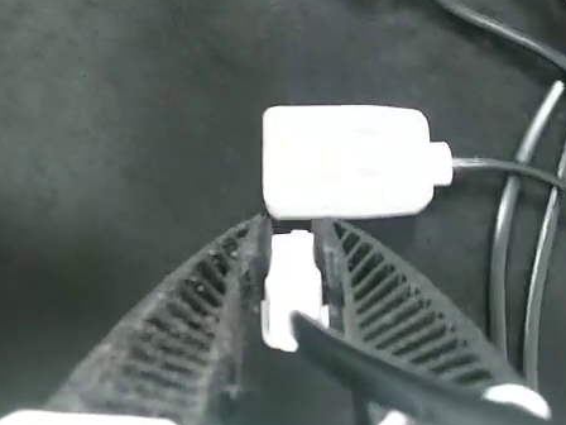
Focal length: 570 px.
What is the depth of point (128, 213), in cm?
18.0
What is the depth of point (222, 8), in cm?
19.0
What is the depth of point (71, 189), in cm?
18.0
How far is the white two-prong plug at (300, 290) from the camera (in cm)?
11.8
